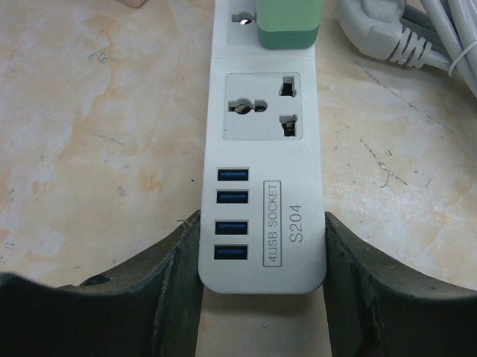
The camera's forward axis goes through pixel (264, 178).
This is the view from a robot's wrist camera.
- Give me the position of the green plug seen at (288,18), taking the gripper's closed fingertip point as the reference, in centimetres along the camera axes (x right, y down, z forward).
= (1.0, -8.7, -1.4)
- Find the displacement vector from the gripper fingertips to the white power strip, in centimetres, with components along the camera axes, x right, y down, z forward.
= (-0.1, 0.1, -2.6)
